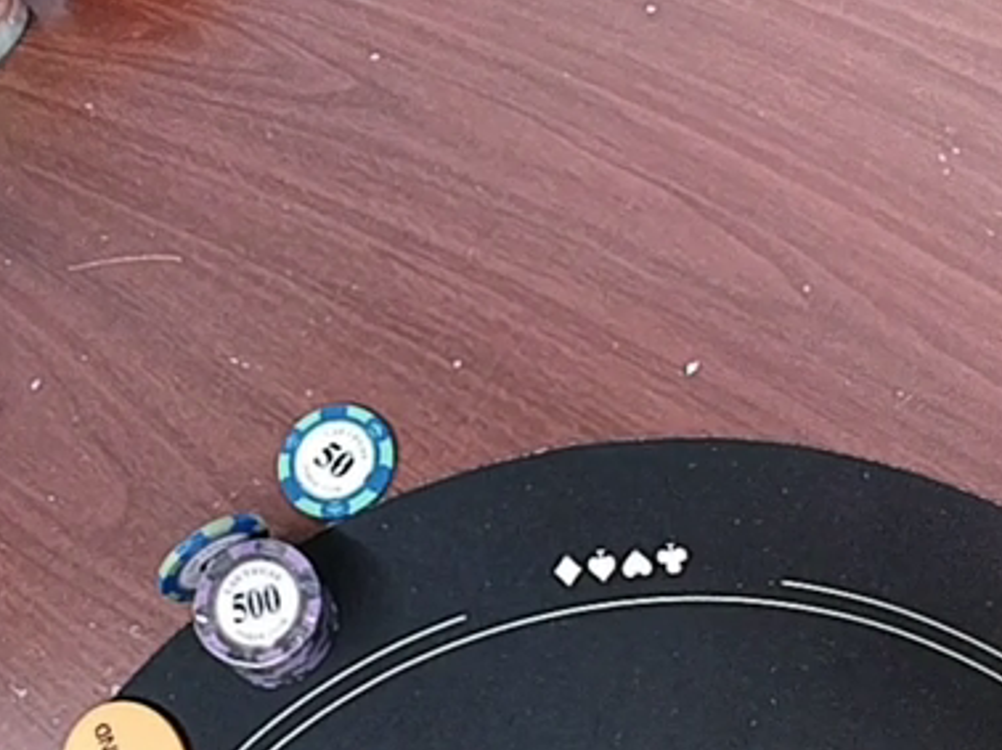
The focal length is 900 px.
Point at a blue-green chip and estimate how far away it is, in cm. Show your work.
Location: (340, 449)
Endpoints: (282, 488), (391, 434)
Size in the image = sqrt((391 - 282)**2 + (488 - 434)**2) = 122 px
Real size ~ 4.1 cm
Depth = focal length * real size / size in the image = 900 * 4.1 / 122 = 30.2 cm
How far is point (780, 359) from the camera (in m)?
0.289
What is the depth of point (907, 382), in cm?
28.0
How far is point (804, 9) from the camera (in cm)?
34.0
